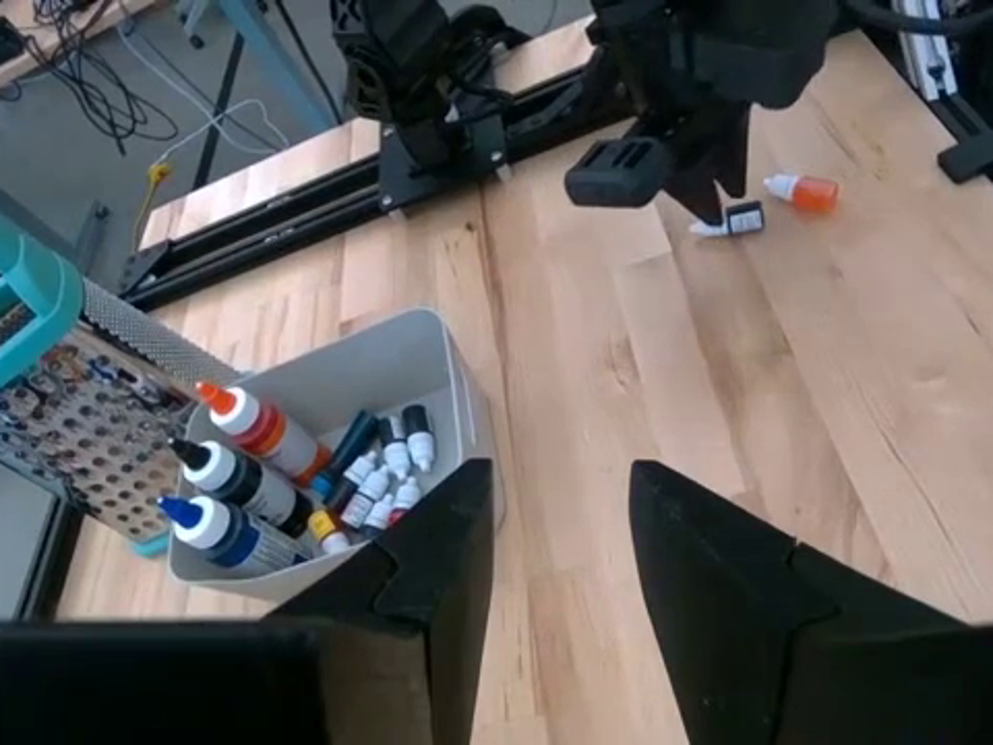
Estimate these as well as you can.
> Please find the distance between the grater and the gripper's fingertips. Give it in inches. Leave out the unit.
16.0
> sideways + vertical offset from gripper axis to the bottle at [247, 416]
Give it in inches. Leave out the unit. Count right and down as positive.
[-6.8, 4.4]
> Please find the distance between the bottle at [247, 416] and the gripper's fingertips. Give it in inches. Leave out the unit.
14.0
